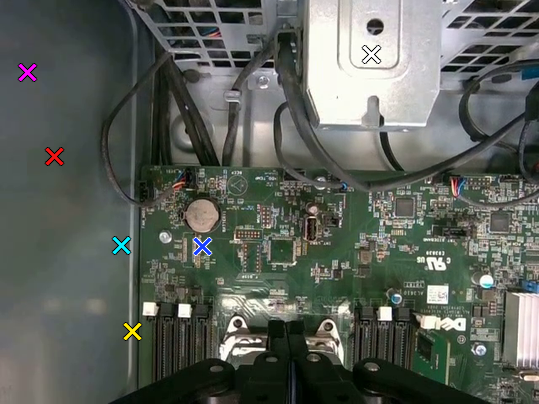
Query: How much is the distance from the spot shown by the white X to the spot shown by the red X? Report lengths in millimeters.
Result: 127 mm
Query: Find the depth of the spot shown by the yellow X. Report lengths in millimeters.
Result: 203 mm
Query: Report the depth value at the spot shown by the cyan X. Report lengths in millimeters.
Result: 190 mm
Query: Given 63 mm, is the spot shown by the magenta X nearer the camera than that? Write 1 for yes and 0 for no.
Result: 0
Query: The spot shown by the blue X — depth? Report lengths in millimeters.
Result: 206 mm
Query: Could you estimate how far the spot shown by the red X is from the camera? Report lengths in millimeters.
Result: 130 mm
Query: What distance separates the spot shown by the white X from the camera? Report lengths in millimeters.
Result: 120 mm
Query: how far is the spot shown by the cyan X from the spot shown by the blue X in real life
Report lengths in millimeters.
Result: 46 mm
